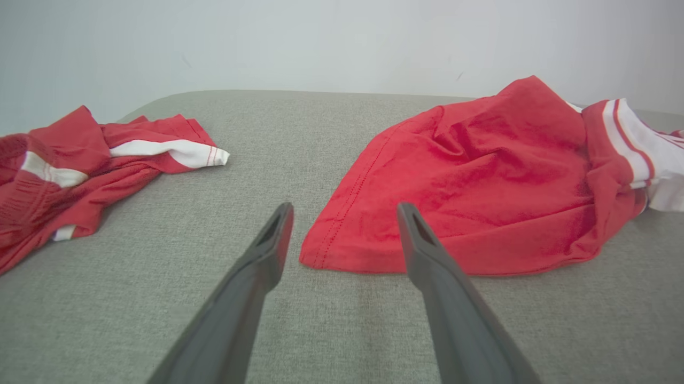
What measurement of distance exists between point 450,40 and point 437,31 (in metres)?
0.035

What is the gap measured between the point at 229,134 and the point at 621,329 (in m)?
0.381

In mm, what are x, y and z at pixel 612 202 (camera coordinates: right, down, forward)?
(206, 0, 188)

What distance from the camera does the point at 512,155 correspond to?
0.758 ft

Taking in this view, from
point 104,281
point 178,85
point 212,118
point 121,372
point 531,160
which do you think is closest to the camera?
point 121,372

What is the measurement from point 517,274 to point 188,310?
219 millimetres

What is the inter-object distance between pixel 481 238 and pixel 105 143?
1.080ft

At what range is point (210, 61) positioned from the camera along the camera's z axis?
55.7cm

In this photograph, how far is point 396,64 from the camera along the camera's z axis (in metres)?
0.575

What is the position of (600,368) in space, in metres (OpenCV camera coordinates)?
(0.153, 0.098, 0.142)

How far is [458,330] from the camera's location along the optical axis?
0.062 metres

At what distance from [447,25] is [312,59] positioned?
291mm

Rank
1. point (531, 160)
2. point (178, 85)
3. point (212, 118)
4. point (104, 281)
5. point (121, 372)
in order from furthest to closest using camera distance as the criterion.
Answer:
point (178, 85)
point (212, 118)
point (531, 160)
point (104, 281)
point (121, 372)

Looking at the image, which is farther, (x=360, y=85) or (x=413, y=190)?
(x=360, y=85)

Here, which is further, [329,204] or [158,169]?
[158,169]

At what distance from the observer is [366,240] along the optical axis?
0.590 feet

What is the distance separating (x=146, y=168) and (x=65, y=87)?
640 mm

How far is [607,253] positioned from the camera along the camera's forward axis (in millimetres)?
190

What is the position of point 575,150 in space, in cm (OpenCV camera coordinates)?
(24.1, -5.5, 25.8)

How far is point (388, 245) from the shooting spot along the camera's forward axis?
0.575 ft

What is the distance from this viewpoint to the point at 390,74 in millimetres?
587

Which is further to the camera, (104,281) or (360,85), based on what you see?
(360,85)

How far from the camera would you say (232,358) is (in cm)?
6.0
